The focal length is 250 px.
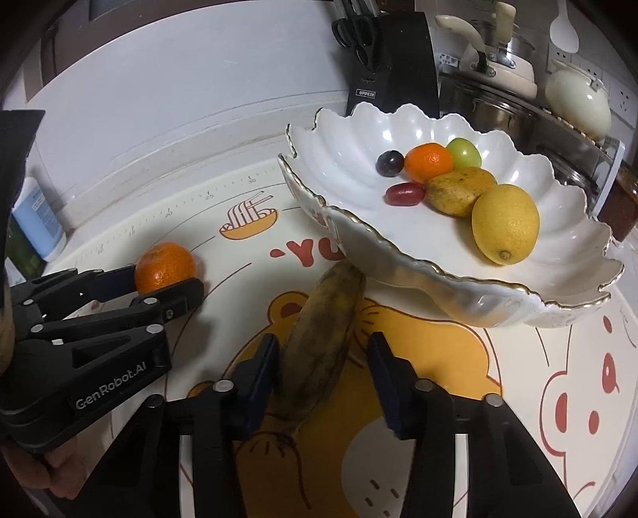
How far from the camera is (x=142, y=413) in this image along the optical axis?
0.05 m

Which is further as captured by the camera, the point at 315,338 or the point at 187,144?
the point at 187,144

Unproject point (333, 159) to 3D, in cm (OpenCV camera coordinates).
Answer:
(0.9, -10.2, 20.2)

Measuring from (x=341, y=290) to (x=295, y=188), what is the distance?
5.7cm

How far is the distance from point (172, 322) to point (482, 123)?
1.764ft

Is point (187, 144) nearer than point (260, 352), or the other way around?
point (260, 352)

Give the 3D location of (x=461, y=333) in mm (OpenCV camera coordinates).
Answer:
(84, 36, 128)

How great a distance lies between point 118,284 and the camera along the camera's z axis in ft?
0.40

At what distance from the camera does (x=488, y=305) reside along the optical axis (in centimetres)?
7.3

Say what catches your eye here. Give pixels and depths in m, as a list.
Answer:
- lemon (505, 223): 0.119 m
- browned banana (324, 342): 0.104 m
- scalloped white bowl (471, 295): 0.073 m

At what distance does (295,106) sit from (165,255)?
1.077ft

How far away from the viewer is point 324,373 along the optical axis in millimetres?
98

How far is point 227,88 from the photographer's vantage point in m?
0.26

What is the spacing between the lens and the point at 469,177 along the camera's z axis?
0.17 metres

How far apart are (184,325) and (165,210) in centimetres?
15.9

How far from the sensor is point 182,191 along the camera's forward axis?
0.25m

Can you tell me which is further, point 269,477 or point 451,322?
point 451,322

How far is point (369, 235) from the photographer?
81 mm
